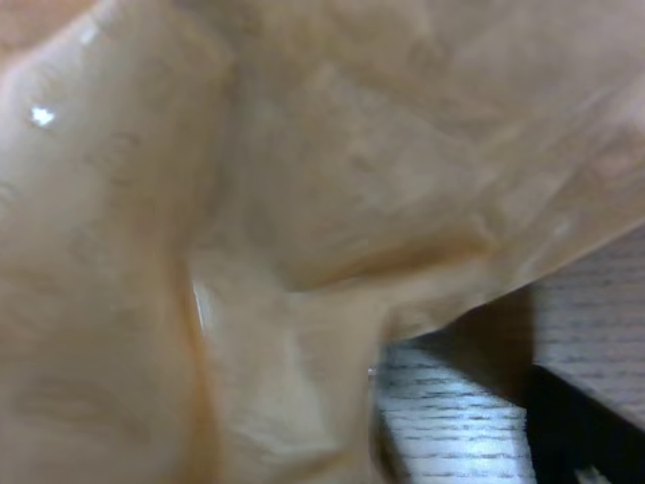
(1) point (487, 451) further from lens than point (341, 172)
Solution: yes
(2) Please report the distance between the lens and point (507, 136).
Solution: Looks like 8.6 centimetres.
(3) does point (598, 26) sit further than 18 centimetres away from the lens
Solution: no
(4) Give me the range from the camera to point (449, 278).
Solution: I'd estimate 9.1 centimetres.
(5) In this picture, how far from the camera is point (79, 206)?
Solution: It's roughly 8.5 centimetres from the lens.
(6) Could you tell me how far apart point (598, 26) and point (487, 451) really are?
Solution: About 9.3 centimetres apart.
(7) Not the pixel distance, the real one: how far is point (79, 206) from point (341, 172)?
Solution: Estimated: 5.3 centimetres.
